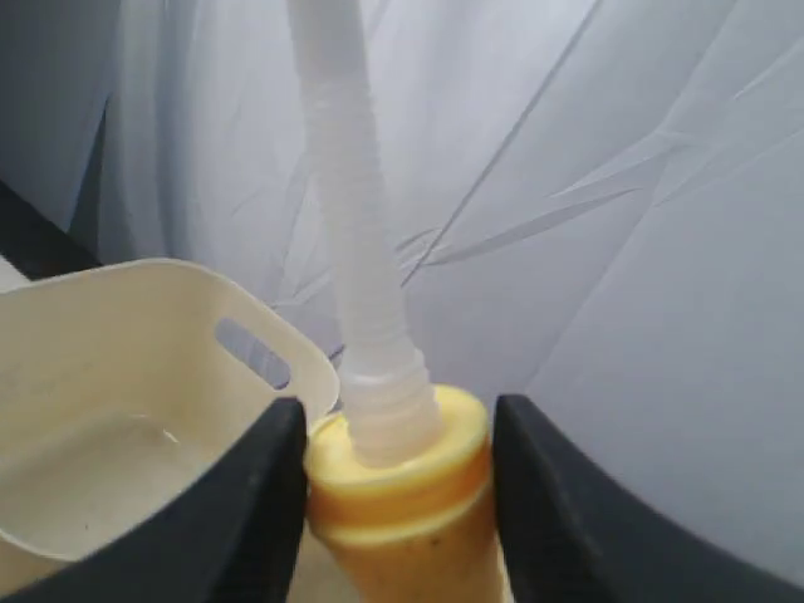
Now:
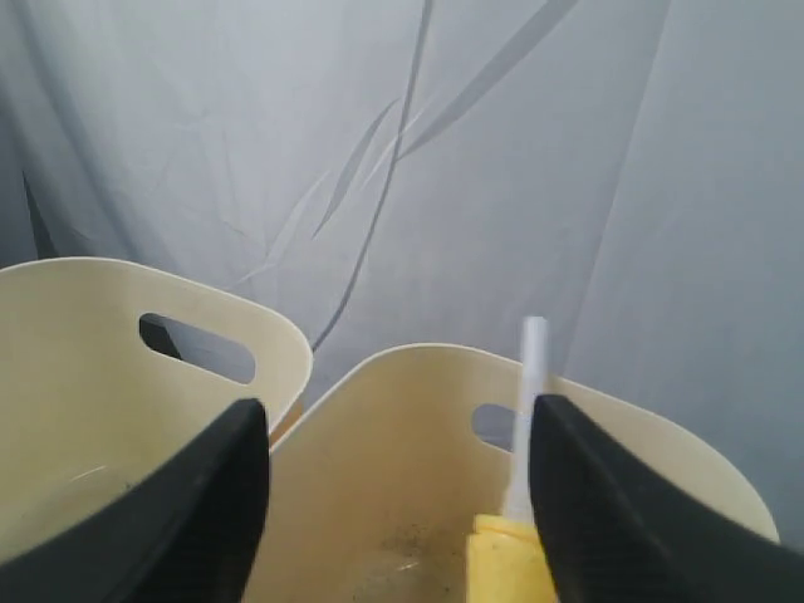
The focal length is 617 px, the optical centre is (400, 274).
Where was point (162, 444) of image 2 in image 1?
[193, 412]
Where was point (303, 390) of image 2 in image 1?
[332, 408]
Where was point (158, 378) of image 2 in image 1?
[214, 366]
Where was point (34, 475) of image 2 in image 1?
[103, 404]
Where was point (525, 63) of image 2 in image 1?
[528, 241]
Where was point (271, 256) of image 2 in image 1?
[298, 297]
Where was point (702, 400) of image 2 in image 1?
hidden
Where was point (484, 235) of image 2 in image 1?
[462, 340]
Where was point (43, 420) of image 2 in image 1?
[127, 368]
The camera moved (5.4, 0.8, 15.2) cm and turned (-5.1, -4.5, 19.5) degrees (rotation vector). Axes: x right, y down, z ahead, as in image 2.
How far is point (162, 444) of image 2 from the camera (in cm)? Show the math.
Same point in image 1: (193, 412)
Lens distortion: small
Corrected for the turn = (193, 412) rotated by (5.1, 4.5, -19.5) degrees = (294, 405)
Shift in x = 294 - 162 = 132 px
Pixels from centre = 294 - 400 = -106 px
Depth = (focal length · move right - pixels from centre · move ahead) / shift = (617 · 5.4 - (-106) · 15.2) / 132 = (3331.8 - (-1611.2)) / 132 = 4943 / 132 = 37.4 cm
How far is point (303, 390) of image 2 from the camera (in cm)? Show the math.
Same point in image 1: (332, 408)
Lens distortion: small
Corrected for the turn = (332, 408) rotated by (5.1, 4.5, -19.5) degrees = (419, 359)
Shift in x = 419 - 303 = 116 px
Pixels from centre = 419 - 400 = 19 px
Depth = (focal length · move right - pixels from centre · move ahead) / shift = (617 · 5.4 - 19 · 15.2) / 116 = (3331.8 - 288.8) / 116 = 3043 / 116 = 26.2 cm
